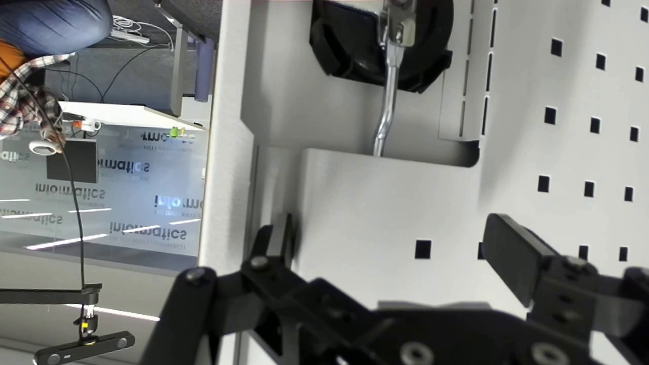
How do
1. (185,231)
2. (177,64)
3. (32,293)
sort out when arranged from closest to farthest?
1. (32,293)
2. (177,64)
3. (185,231)

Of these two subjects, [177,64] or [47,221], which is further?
[47,221]

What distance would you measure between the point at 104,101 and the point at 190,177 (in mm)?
1045

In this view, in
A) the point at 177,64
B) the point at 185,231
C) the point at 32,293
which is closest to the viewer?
the point at 32,293

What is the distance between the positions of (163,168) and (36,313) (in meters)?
1.824

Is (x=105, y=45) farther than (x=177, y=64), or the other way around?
(x=105, y=45)

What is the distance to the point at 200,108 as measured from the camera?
3.033 metres

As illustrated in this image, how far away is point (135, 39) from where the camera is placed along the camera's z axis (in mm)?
2862

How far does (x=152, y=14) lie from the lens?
2.464 metres

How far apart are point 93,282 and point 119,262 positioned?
0.310 m

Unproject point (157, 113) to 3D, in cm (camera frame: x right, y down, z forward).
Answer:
(-99.2, -42.0, 213.6)

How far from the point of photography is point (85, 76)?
3126 millimetres

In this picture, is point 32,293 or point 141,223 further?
point 141,223

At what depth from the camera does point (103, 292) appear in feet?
10.170

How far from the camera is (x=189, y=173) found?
3.041 m

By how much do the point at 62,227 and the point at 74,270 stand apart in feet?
1.378

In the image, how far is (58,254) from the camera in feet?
10.530

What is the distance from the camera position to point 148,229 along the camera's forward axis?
3.075 metres

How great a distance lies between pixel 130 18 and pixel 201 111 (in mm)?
836

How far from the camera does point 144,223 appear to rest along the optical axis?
121.45 inches

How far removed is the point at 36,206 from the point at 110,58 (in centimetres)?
157.6

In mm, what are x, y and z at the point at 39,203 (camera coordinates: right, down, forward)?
(-2645, 198, 3284)

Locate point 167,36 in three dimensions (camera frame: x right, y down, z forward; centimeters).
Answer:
(-121.3, -116.8, 277.9)
